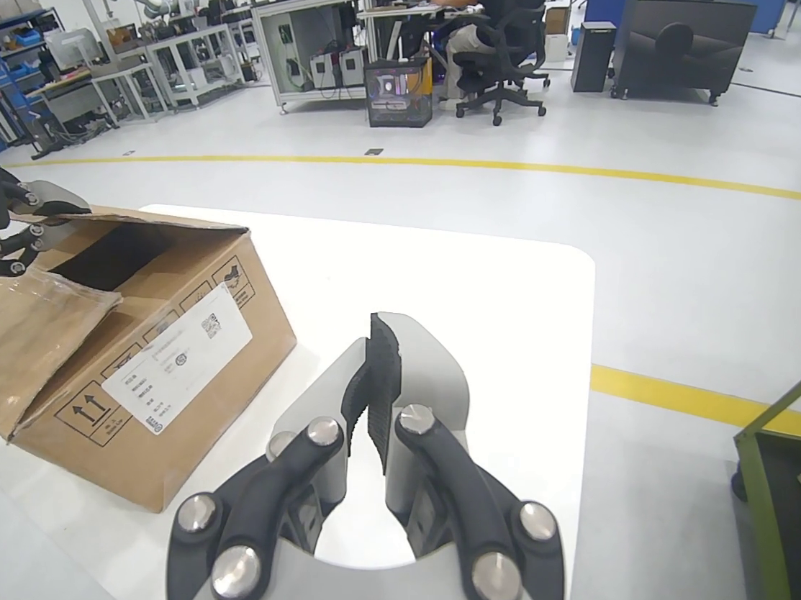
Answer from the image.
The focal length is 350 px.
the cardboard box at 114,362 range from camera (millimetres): 256
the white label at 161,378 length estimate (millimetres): 129
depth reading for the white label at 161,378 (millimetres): 295
